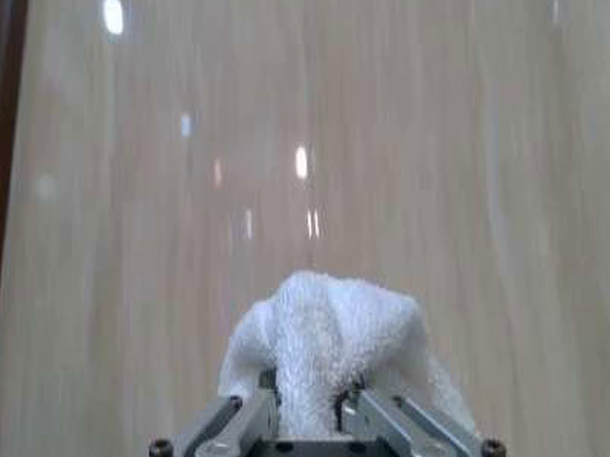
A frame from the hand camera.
At what distance from the camera does the point at [490, 329] appear? Use centimetres. Digits only.
32.1

Where along the depth axis is the point at [133, 35], counting from the camera? Use centimetres. Digits only.
38.5

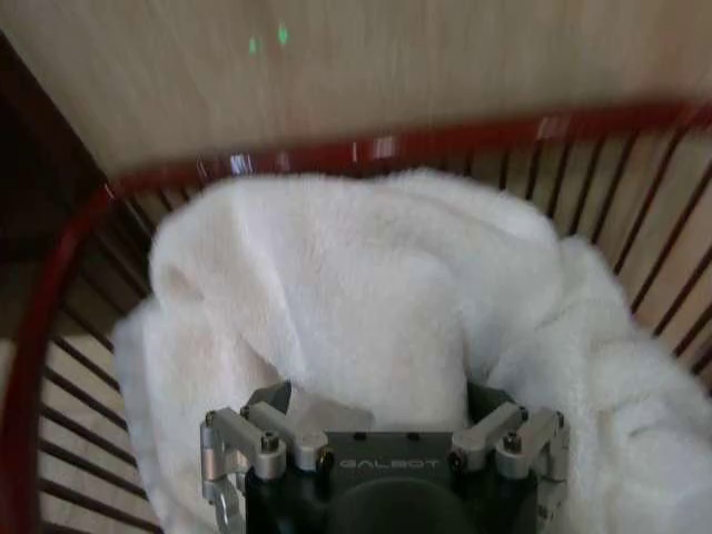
At what distance from the camera does the point at [566, 195] appear? Use centimetres. Digits only.
24.3

Where along the depth axis is the point at [614, 213], counting from the camera? Use centimetres. Digits only.
24.5

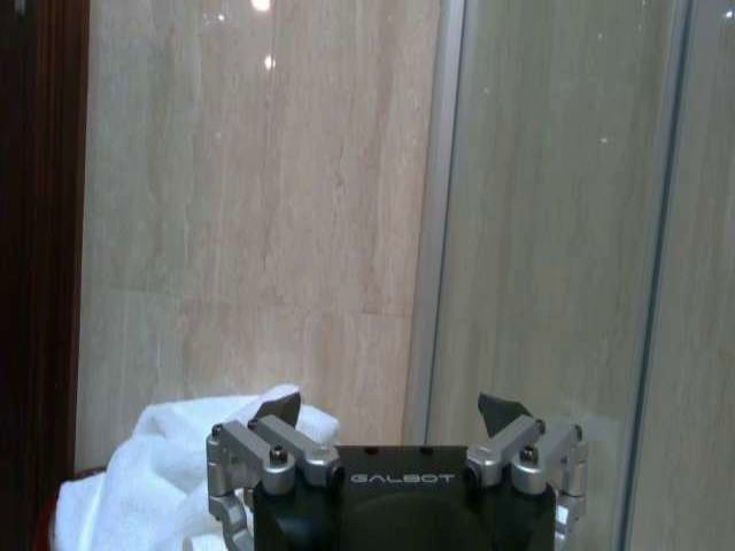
At what distance from the camera does the point at [484, 324] appear? Use centimetres. Digits only.
50.5

Where along the depth axis is the point at [187, 341], counting from the camera? Use centimetres. Digits only.
57.4

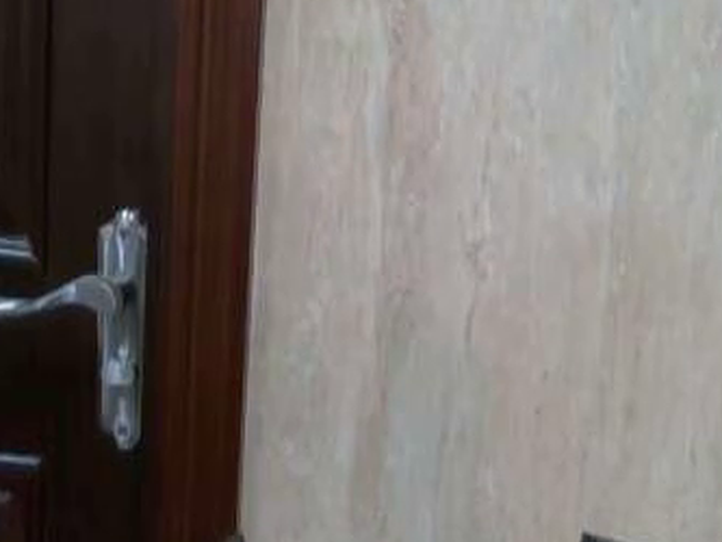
At what distance from the camera does the point at [207, 243] appear? Use centimetres. Digits only.
47.1

Where along the depth axis is the point at [293, 176], counting from the camera? Use centimetres. Digits only.
48.4

